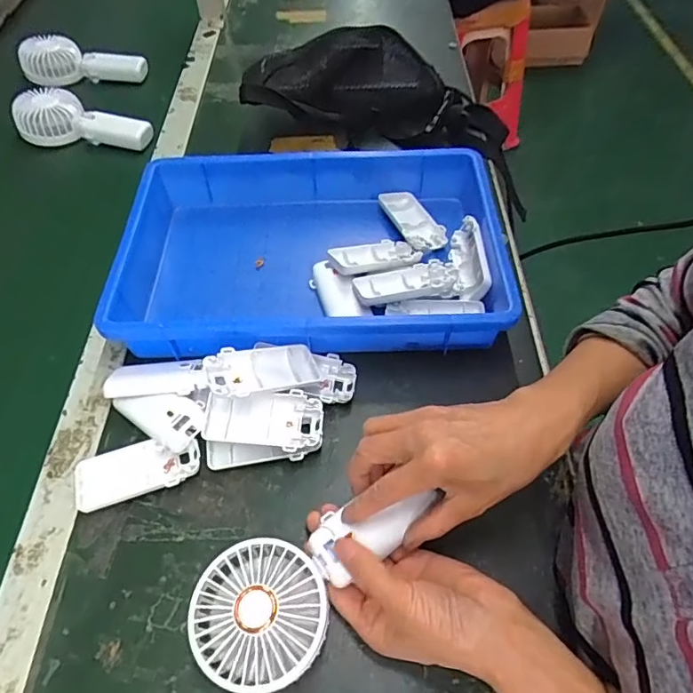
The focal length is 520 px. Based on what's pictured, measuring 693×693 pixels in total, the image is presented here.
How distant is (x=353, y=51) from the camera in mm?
728

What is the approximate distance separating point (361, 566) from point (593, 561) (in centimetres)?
13.7

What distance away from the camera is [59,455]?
1.446 feet

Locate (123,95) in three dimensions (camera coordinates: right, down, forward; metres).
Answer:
(-0.381, -0.429, 0.894)

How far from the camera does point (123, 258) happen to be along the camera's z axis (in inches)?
19.71

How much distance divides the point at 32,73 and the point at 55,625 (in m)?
0.855

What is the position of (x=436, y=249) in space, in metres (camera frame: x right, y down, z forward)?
(0.099, -0.107, 0.572)

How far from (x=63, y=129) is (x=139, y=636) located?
0.683 meters

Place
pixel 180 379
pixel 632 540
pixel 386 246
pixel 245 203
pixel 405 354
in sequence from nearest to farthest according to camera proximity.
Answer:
pixel 632 540
pixel 180 379
pixel 405 354
pixel 386 246
pixel 245 203

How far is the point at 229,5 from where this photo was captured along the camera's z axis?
1.048 m

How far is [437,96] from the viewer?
2.410 feet

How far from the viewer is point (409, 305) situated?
51.4 cm

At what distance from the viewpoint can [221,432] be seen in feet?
1.391

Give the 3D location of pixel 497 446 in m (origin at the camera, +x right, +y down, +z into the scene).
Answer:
(0.093, 0.061, 0.320)

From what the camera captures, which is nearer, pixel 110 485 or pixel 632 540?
pixel 632 540

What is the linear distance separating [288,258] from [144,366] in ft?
0.643

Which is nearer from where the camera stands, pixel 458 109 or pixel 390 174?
pixel 390 174

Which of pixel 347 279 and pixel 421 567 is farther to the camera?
pixel 347 279

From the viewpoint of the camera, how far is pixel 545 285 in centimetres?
147.7

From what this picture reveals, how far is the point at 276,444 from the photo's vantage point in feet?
1.395

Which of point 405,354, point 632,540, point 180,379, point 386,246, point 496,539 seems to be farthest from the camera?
point 386,246

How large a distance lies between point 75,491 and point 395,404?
0.889 feet

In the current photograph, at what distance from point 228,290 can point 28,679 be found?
1.179 ft
